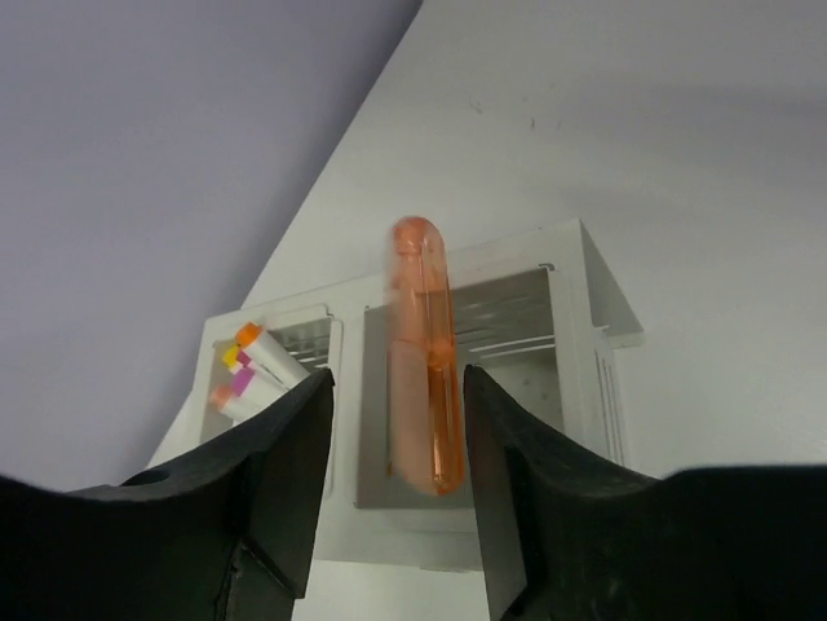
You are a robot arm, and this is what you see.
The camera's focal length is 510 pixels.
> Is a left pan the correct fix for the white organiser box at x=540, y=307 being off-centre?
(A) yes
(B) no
B
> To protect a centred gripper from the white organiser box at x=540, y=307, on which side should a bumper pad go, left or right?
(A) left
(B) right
B
